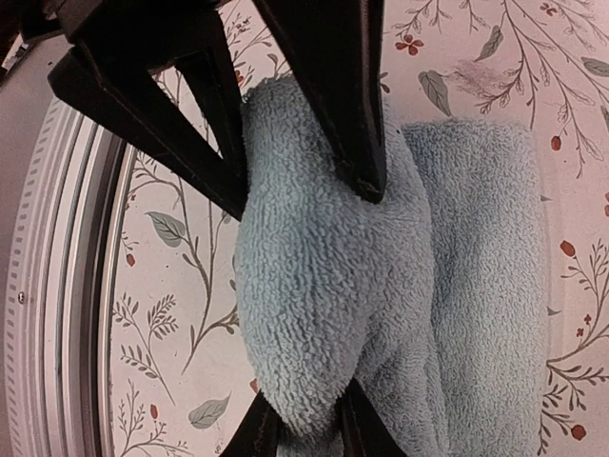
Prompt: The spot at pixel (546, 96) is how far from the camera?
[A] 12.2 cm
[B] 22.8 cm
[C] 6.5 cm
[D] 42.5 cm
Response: A

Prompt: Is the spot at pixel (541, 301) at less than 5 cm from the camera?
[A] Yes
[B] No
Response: B

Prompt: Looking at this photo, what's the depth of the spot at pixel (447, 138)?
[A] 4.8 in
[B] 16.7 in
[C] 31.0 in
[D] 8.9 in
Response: A

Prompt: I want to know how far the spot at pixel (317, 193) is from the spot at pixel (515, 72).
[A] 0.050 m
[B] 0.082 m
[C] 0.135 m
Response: C

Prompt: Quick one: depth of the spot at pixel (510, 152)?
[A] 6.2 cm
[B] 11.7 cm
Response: B

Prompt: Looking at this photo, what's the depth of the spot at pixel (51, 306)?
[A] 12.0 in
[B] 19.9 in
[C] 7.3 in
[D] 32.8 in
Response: C

